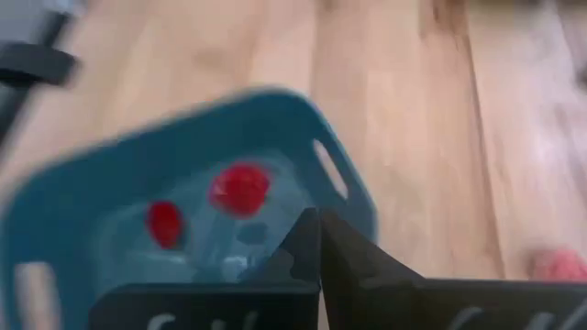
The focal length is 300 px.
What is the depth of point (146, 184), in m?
0.17
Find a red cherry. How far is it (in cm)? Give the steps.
Pixel: (163, 223)
Edges: (164, 201), (164, 247)
Span in pixels = 247 - 201 = 46 px
Real span ≈ 2.8 cm
Depth = focal length × real span / span in pixels = 300 × 2.8 / 46 = 18.3 cm
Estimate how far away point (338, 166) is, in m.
0.15
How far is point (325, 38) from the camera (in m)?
0.25
